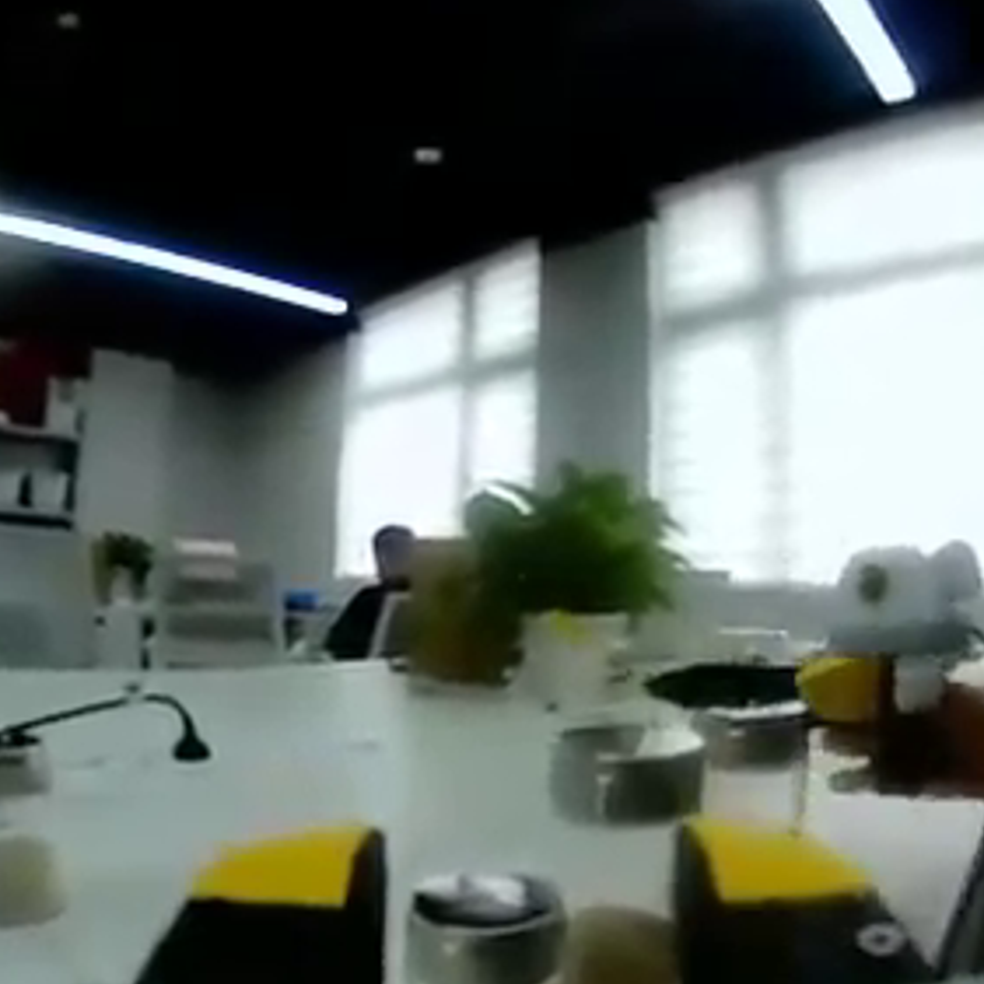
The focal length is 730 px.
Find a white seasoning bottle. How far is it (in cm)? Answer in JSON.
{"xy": [5, 765], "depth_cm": 25.7}
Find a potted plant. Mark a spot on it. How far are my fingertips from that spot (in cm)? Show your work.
Where the fingertips would meet: at (520, 790), depth: about 12.4 cm
Potted plant: at (572, 555), depth: about 115.5 cm
Forward = object depth - fingertip depth = 115.5 - 12.4 = 103.1 cm
Right of the fingertips: about 6.2 cm
Down from the fingertips: about 2.4 cm
Distance = sqrt(forward^2 + right^2 + down^2) = sqrt(103.1^2 + 6.2^2 + 2.4^2) = 103.3 cm
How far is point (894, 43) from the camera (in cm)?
177.5
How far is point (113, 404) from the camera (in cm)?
477.9
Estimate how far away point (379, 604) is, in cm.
279.3
